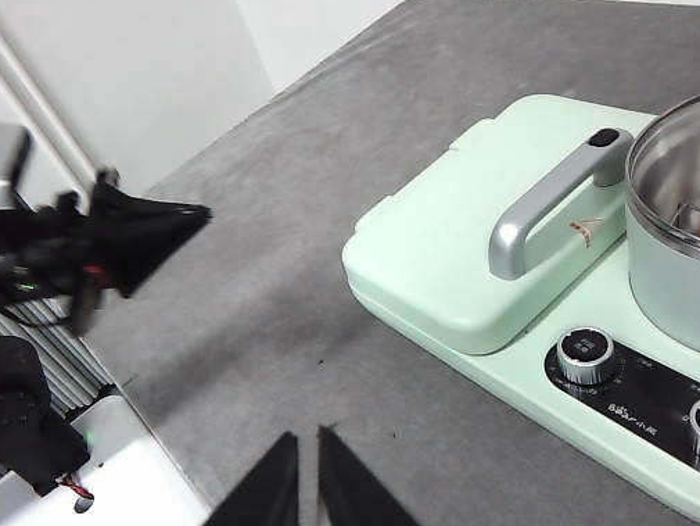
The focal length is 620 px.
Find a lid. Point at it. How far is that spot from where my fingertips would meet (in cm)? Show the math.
Where the fingertips would meet: at (310, 452), depth ~ 12.3 cm
Lid: at (415, 256), depth ~ 48.5 cm
Ahead = object depth - fingertip depth = 48.5 - 12.3 = 36.2 cm
Right of the fingertips ~ 8.5 cm
Down from the fingertips ~ -6.5 cm
Straight-line distance = sqrt(ahead**2 + right**2 + down**2) = sqrt(36.2**2 + 8.5**2 + (-6.5)**2) = 37.7 cm
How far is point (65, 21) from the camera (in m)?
1.31
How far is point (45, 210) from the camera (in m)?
0.41
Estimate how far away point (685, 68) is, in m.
0.66
